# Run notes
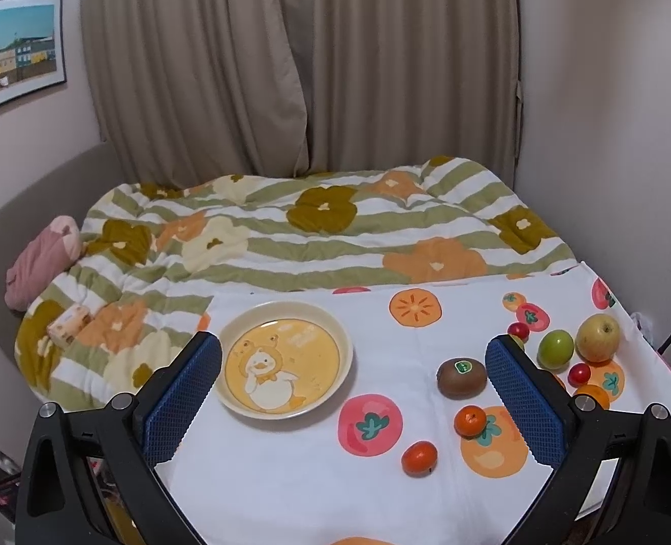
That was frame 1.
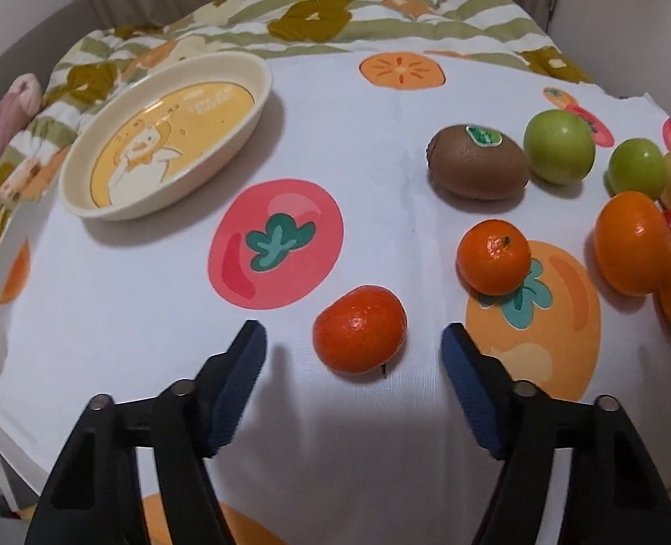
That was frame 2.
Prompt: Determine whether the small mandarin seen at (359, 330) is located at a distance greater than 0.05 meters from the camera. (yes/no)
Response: yes

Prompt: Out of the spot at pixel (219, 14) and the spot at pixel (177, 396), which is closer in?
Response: spot at pixel (177, 396)

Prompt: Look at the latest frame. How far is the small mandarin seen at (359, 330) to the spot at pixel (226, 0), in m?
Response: 1.321

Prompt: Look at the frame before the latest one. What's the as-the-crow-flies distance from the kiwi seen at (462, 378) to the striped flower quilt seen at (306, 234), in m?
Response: 0.765

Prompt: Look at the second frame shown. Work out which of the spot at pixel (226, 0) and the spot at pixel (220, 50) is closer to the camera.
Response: spot at pixel (220, 50)

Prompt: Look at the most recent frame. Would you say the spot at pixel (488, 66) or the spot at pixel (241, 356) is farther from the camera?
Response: spot at pixel (488, 66)

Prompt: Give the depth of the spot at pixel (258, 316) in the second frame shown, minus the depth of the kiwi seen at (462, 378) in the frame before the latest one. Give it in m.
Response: -0.181

